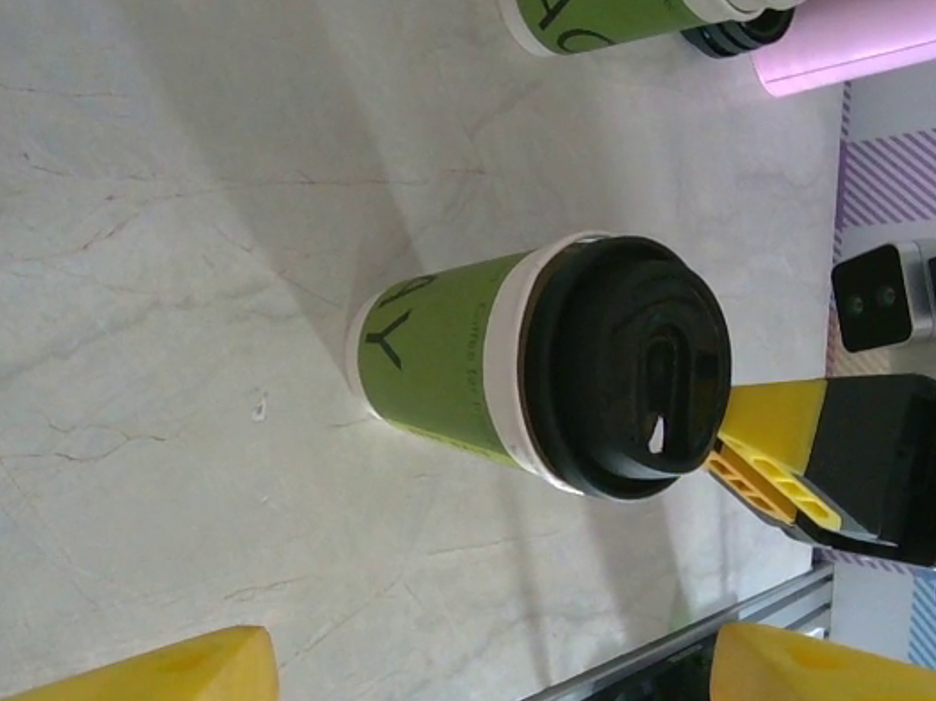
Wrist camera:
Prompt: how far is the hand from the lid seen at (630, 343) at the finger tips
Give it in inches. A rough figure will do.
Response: 5 in.

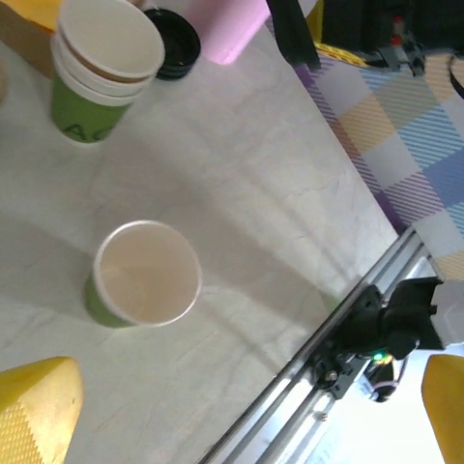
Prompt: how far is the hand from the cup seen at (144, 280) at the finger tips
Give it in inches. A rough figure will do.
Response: 12 in.

